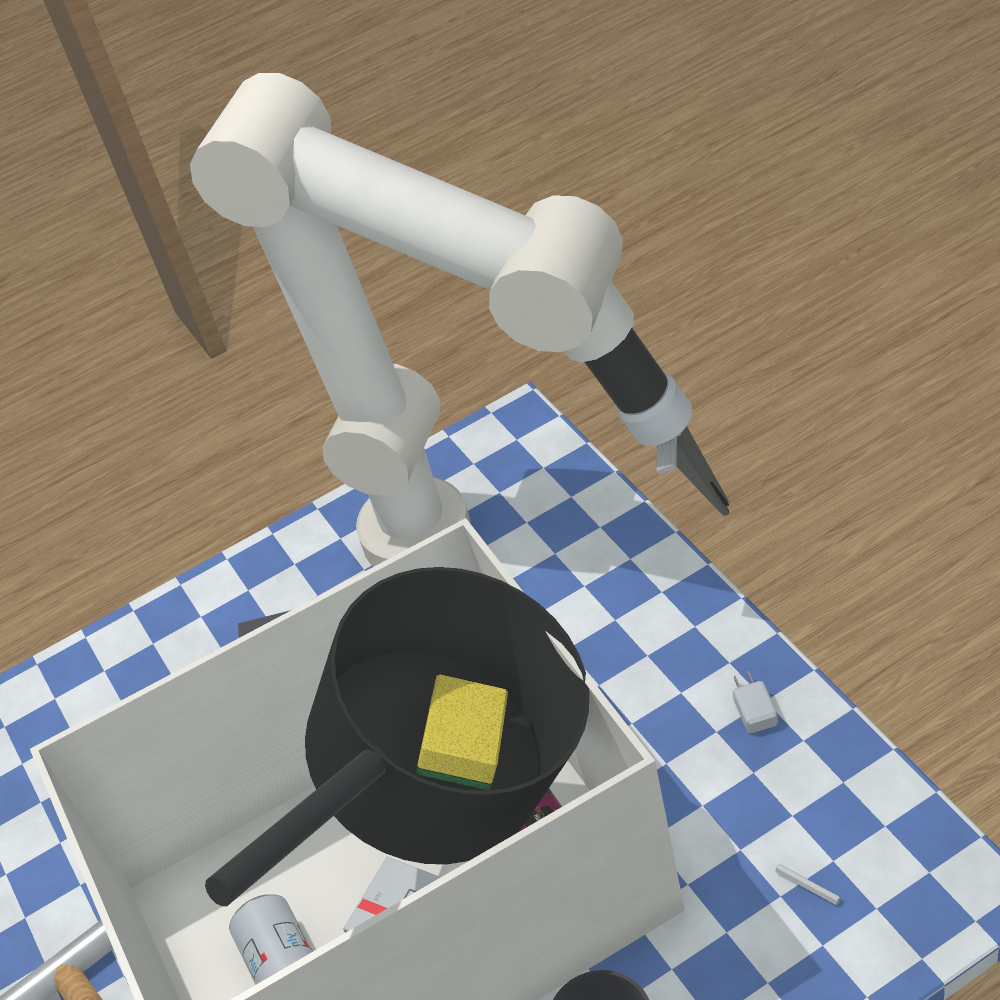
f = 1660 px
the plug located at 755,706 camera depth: 5 feet.
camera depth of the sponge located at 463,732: 4 feet.
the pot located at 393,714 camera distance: 4 feet.
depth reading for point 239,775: 5 feet.
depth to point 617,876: 4 feet.
